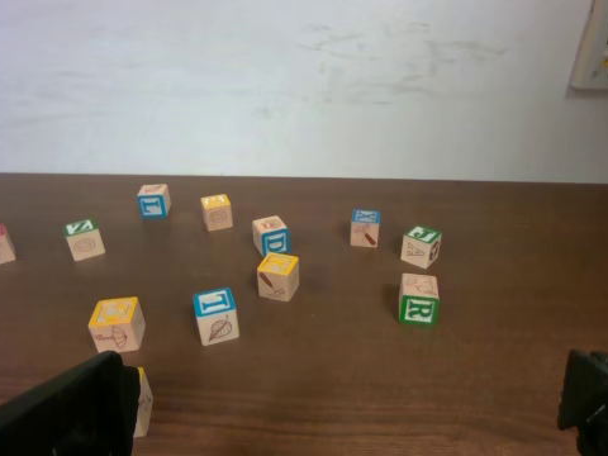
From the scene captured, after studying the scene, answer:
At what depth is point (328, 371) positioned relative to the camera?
310 mm

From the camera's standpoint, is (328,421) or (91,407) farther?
(328,421)

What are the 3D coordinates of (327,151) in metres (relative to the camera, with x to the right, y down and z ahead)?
(0.036, -0.114, 0.610)

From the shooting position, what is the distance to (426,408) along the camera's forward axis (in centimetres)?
27.9

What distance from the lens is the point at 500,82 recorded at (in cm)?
54.7

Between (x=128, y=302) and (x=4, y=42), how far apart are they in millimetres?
454

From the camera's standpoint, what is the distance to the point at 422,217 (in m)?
0.520

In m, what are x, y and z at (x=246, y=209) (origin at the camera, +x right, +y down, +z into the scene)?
(-0.074, -0.024, 0.543)

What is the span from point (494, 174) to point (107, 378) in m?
0.639

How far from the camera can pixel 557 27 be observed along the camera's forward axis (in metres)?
0.511

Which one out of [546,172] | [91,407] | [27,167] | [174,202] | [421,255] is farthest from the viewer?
[27,167]

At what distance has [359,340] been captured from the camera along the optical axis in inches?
13.26

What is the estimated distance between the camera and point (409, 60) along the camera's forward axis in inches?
21.27

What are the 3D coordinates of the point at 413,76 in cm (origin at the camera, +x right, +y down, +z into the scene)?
(15.0, -20.6, 55.0)

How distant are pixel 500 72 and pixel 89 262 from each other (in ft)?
1.838

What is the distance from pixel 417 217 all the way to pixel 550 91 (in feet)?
0.874

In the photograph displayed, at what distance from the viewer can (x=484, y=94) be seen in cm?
55.6

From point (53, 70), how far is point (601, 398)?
2.244 ft

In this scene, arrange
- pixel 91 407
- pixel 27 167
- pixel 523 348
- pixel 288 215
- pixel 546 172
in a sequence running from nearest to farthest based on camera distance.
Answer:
pixel 91 407, pixel 523 348, pixel 288 215, pixel 546 172, pixel 27 167

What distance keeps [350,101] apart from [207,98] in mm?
200

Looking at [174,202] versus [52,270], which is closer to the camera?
[52,270]

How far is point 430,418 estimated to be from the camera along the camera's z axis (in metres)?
0.272

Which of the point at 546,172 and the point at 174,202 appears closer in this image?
the point at 174,202
